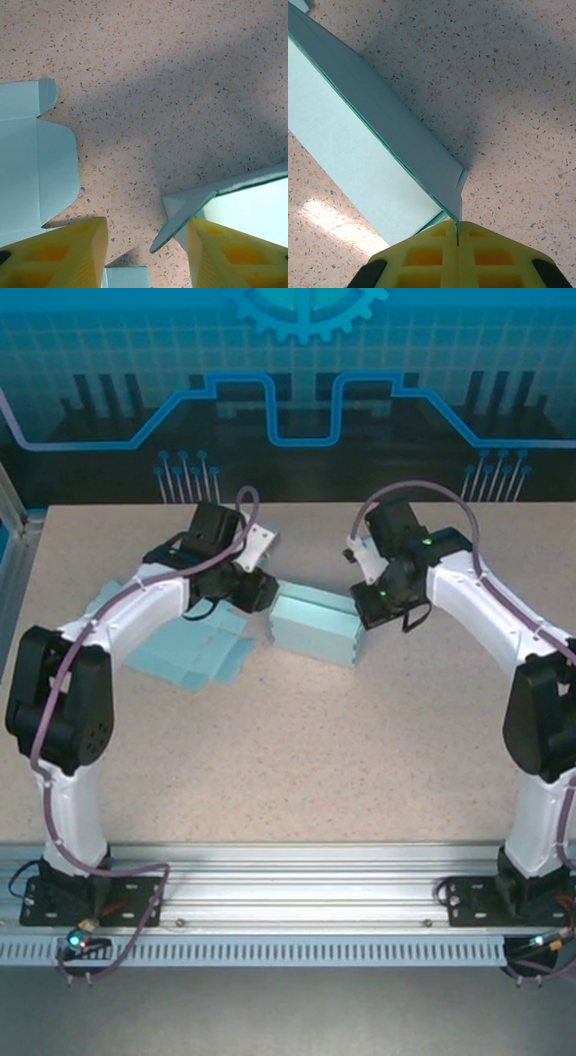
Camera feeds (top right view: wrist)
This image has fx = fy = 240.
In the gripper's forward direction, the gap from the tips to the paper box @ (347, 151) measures 3.4 cm.
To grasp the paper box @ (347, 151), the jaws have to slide left.
